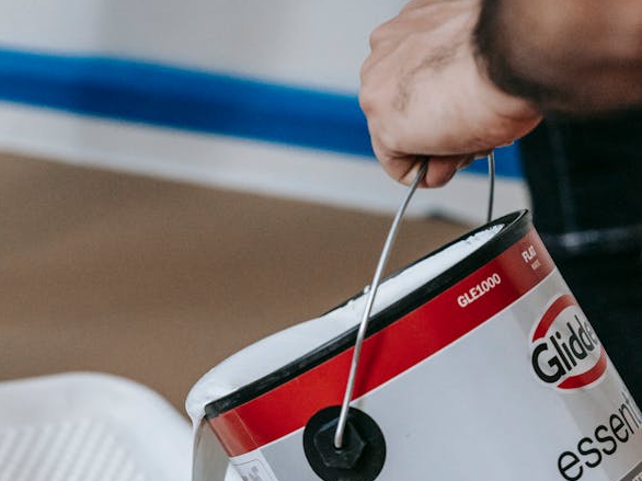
> length the black can rim please
I need it in centimeters.
About 16.3 centimetres.
> Checking: how far is the black can rim from my camera right now in centimeters?
About 93.5 centimetres.
